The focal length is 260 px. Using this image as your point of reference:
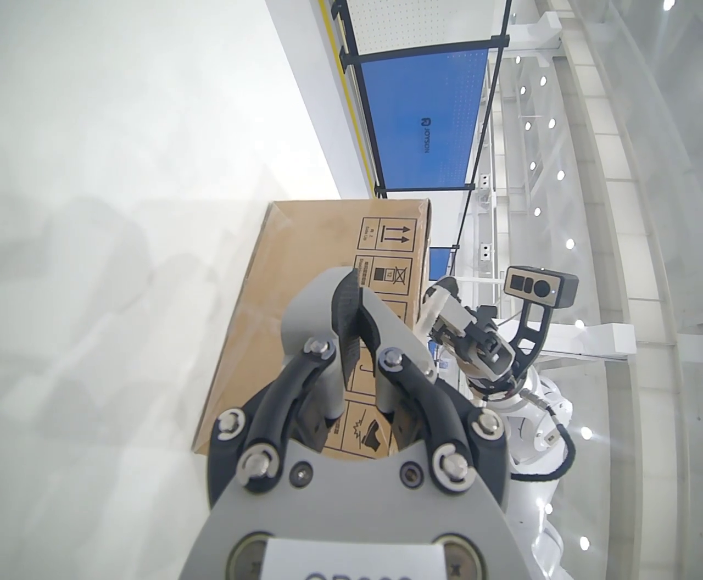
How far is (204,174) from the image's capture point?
193mm

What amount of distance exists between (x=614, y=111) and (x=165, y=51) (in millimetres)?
7200

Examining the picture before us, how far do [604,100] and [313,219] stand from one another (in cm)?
723.3

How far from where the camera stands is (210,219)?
20.1cm

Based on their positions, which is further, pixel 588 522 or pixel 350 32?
pixel 588 522

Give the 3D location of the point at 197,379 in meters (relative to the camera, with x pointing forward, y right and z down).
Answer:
(0.197, -0.124, 0.069)

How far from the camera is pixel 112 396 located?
0.145 metres

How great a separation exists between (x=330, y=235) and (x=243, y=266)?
9.0 cm

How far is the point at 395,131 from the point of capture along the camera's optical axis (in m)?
2.388

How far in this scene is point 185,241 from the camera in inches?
7.21

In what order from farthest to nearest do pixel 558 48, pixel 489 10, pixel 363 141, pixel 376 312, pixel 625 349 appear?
pixel 558 48
pixel 625 349
pixel 363 141
pixel 489 10
pixel 376 312

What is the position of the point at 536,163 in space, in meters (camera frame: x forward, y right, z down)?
(5.710, 4.000, -2.850)

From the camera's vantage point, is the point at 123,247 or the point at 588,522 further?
the point at 588,522

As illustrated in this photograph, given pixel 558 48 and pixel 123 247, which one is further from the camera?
pixel 558 48

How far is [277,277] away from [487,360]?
0.704 ft

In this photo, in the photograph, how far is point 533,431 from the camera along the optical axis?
0.300 meters

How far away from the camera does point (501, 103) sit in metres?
6.079

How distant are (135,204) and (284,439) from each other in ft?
0.552

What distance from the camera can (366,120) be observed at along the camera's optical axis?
7.665 feet

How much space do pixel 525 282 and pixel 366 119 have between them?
2543mm

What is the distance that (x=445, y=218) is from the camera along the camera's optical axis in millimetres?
3456

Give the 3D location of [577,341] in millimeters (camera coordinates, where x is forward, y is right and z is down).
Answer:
(4629, 3998, 944)

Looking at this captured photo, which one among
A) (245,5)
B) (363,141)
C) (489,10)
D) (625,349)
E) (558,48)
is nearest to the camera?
(245,5)
